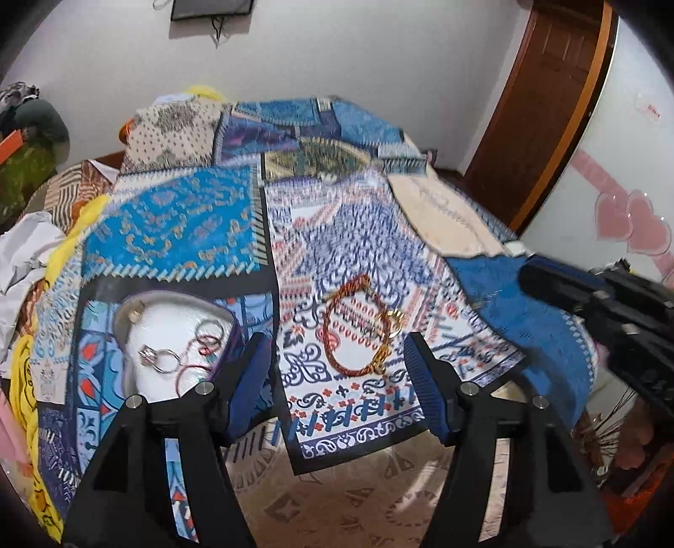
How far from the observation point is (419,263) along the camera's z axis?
0.226 meters

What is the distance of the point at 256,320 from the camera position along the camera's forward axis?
202 mm

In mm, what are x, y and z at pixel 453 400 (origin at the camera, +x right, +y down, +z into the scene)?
(37, 41, 70)

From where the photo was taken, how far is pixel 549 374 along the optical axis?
140 millimetres

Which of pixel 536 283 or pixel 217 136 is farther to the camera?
pixel 217 136

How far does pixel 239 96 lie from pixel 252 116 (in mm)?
805

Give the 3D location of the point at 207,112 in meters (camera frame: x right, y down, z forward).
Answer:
(-0.308, -0.377, 0.473)

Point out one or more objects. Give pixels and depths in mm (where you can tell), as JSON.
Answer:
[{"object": "wooden door", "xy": [555, 105]}, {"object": "purple jewelry box", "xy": [168, 337], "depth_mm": 153}]

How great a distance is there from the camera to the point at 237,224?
0.262 meters

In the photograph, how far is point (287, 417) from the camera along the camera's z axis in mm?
122

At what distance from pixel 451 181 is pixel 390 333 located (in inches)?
88.81

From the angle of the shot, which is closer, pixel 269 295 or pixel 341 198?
pixel 269 295

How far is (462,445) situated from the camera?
51mm

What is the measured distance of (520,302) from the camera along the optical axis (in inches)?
8.53

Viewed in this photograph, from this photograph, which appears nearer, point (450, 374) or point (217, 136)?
point (450, 374)

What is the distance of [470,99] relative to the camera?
58.53 inches

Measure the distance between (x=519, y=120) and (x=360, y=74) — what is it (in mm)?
1214

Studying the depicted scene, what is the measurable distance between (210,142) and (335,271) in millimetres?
484
